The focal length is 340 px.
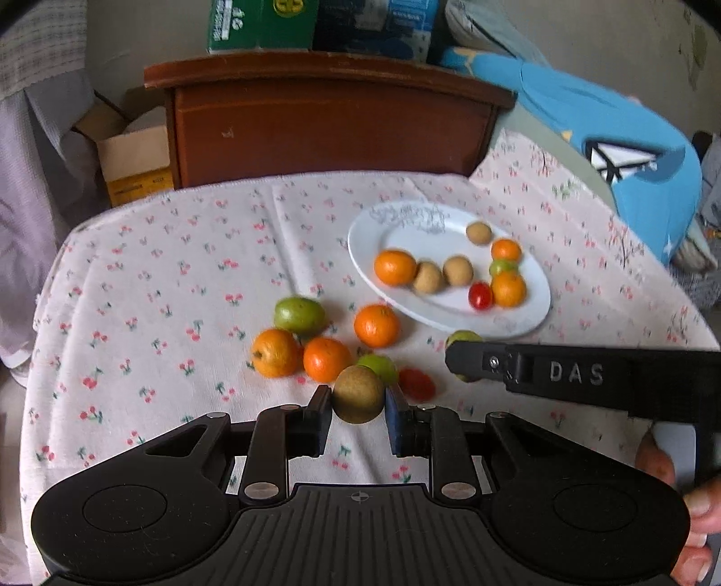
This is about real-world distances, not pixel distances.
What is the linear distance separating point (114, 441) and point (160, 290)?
5.25 inches

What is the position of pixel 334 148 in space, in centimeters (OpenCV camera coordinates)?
(-3.4, -20.8, 39.2)

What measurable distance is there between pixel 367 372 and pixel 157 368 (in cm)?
14.9

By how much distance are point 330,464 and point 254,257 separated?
0.193 metres

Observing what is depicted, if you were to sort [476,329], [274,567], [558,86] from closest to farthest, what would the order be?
[274,567] → [476,329] → [558,86]

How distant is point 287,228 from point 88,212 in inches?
15.23

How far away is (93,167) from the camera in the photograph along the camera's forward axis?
0.362 meters

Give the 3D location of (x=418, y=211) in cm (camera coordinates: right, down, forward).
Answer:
(6.5, -11.3, 36.4)

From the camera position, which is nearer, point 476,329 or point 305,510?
point 305,510

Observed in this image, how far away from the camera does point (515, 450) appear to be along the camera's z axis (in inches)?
2.87

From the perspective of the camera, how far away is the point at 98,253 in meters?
0.261

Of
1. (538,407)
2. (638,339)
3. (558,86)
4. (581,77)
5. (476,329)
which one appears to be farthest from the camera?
(581,77)

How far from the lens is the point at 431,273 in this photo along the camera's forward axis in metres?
0.262

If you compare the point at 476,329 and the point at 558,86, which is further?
the point at 558,86

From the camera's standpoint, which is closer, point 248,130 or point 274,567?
point 274,567

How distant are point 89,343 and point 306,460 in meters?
0.185

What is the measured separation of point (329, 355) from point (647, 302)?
35.8 centimetres

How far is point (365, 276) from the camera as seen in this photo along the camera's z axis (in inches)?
10.37

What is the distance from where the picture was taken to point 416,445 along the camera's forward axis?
0.099 meters

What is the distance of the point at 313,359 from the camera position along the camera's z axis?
199 mm

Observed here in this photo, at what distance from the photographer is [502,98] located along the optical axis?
0.384 metres

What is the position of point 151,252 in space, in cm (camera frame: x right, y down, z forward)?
(-20.0, -5.6, 27.3)

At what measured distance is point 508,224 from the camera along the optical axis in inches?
16.21
